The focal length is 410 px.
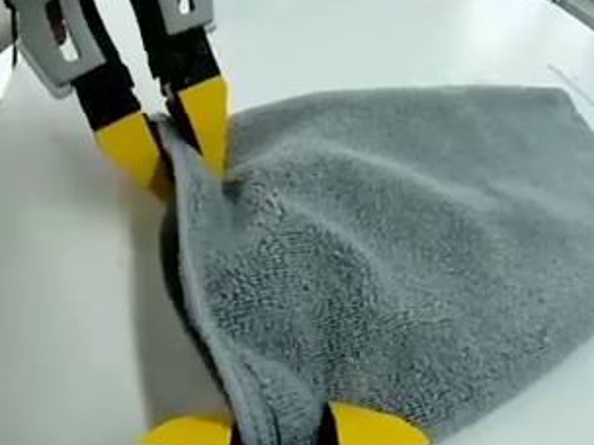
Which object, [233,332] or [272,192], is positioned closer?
[233,332]

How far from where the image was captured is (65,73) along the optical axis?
13.2cm

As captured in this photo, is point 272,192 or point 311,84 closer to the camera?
point 272,192

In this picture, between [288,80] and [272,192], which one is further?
[288,80]

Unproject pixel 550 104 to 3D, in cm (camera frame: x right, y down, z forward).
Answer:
(20.4, -9.4, 27.9)

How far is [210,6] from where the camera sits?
0.154 metres

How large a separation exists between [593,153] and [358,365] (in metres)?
0.259

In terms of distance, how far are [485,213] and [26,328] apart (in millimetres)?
201

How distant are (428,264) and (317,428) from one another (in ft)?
0.270

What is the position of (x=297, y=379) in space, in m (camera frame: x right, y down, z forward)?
(0.001, 0.047, 0.118)

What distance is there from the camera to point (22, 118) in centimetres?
20.4

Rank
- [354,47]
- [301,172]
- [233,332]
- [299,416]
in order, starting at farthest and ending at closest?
[354,47]
[301,172]
[233,332]
[299,416]

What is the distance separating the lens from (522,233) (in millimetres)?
178

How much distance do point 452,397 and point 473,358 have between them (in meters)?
0.017

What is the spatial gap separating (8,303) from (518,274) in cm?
21.1

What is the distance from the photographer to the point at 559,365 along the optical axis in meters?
0.149

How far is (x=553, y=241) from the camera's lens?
179 mm

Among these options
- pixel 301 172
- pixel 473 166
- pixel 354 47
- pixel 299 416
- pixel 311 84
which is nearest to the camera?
pixel 299 416

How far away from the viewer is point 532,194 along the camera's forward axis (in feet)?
0.653

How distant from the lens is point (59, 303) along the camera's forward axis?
13.6 centimetres

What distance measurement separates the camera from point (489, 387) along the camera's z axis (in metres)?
0.129

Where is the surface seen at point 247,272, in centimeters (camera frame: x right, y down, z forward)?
(-1.6, 1.7, 13.7)

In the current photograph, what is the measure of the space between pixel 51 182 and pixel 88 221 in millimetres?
36
